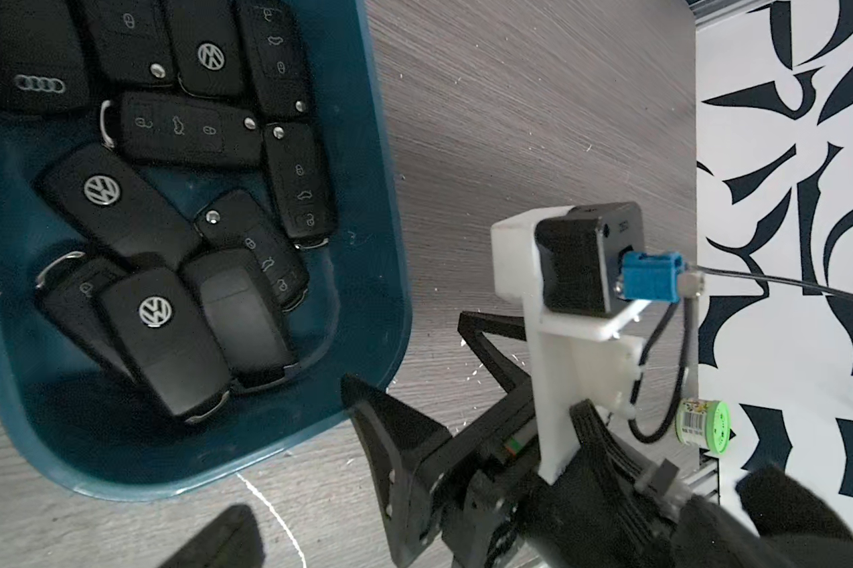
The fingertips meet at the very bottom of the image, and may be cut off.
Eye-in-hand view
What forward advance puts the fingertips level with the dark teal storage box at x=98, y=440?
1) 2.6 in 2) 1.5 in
1
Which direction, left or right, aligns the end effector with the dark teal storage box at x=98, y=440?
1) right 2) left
2
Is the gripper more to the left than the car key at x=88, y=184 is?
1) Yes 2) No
2
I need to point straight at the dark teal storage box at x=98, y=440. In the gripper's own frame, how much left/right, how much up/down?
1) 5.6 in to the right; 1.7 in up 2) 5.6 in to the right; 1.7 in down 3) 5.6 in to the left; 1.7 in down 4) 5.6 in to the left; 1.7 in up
3
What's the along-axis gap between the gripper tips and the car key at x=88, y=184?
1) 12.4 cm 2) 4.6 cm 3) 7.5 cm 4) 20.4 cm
1
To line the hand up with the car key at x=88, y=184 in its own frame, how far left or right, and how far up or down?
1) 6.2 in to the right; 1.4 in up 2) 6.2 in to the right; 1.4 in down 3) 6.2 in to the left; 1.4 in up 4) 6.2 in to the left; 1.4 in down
3
